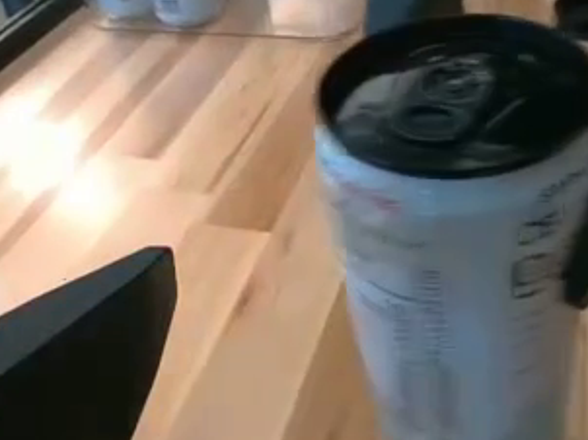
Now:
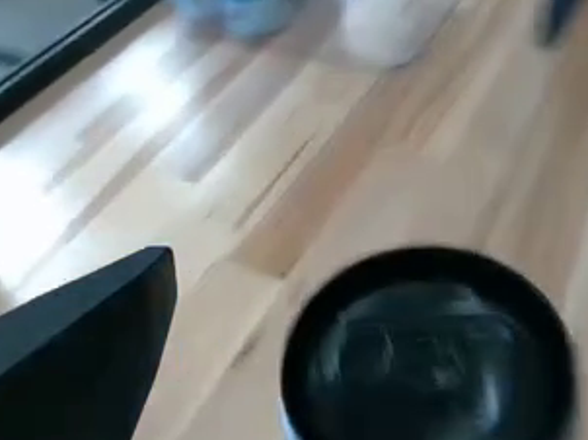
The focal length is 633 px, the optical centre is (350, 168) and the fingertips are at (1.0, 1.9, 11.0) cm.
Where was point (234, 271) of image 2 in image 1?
[214, 232]
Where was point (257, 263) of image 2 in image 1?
[238, 222]
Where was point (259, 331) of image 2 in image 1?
[254, 282]
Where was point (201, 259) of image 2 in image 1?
[176, 227]
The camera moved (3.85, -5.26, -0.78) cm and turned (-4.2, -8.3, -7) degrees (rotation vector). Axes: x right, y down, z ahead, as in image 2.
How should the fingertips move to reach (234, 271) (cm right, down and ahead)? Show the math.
Match in image 1: (214, 232)
Lens distortion: small
Corrected for the turn = (214, 232) rotated by (4.2, 8.3, 7) degrees = (304, 173)
Disparity in y = 173 - 271 = -98 px
Pixels from centre = 173 - 168 = 5 px
Depth = (focal length * move down - pixels from centre * move ahead) / disparity = (633 * (-5.26) - 5 * (-0.78)) / (-98) = (-3329.58 - (-3.9)) / (-98) = -3325.68 / (-98) = 33.9 cm
Right of the camera = (x - centre x) * depth / focal length = (234 - 350) * 33.9 / 633 = -6.2 cm
Down from the camera = (y - centre y) * depth / focal length = (271 - 168) * 33.9 / 633 = 5.5 cm
From the fingertips = (right, down, depth) - fingertips = (-6.2, 5.5, 33.9) - (1.0, 1.9, 11.0) = (-7.2, 3.6, 22.9) cm
Is that point where the fingertips would close? no
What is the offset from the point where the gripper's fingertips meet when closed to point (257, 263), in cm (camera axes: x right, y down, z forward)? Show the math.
Match in image 1: (238, 222)
Lens distortion: small
Corrected for the turn = (238, 222) rotated by (4.2, 8.3, 7) degrees = (328, 167)
Disparity in y = 167 - 263 = -96 px
Pixels from centre = 167 - 168 = -1 px
Depth = (focal length * move down - pixels from centre * move ahead) / disparity = (633 * (-5.26) - (-1) * (-0.78)) / (-96) = (-3329.58 - 0.78) / (-96) = -3330.36 / (-96) = 34.7 cm
Right of the camera = (x - centre x) * depth / focal length = (257 - 350) * 34.7 / 633 = -5.1 cm
Down from the camera = (y - centre y) * depth / focal length = (263 - 168) * 34.7 / 633 = 5.2 cm
From the fingertips = (right, down, depth) - fingertips = (-5.1, 5.2, 34.7) - (1.0, 1.9, 11.0) = (-6.1, 3.3, 23.7) cm
Is that point where the fingertips would close? no
